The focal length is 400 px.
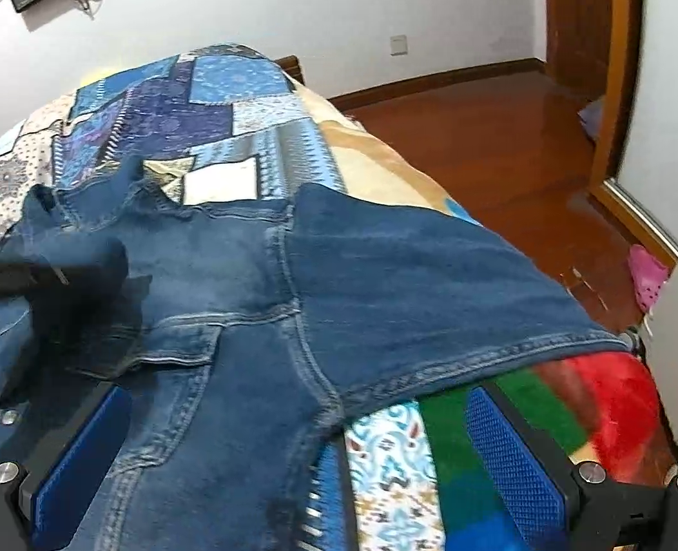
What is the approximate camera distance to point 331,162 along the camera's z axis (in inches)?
16.13

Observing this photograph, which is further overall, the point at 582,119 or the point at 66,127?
the point at 582,119

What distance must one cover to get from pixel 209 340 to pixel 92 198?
0.259 meters

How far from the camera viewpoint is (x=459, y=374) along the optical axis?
22.3 cm

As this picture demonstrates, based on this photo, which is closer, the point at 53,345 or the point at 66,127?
the point at 53,345

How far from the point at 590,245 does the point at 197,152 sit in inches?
39.34

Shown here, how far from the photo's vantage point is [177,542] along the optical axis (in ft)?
0.474

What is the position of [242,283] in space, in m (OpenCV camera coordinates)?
(-0.075, 0.006, 0.303)

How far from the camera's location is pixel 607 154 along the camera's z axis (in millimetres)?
908

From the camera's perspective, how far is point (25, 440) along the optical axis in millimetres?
200

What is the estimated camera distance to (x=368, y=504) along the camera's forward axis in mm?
177

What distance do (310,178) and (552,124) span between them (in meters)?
1.459

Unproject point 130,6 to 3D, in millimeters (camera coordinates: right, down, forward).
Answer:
(-731, -999, 1066)

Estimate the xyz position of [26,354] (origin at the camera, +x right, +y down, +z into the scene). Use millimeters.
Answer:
(-264, 68, 258)

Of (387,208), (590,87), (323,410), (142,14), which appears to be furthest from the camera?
(590,87)

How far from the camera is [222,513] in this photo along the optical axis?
16.0cm

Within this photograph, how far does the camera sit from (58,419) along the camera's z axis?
22.0 cm

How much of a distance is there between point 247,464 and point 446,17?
1925 millimetres

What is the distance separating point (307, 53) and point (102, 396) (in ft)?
5.510

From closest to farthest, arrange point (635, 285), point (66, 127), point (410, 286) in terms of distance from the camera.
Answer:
1. point (410, 286)
2. point (66, 127)
3. point (635, 285)

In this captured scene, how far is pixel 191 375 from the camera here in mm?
249

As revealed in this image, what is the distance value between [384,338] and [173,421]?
0.458 ft
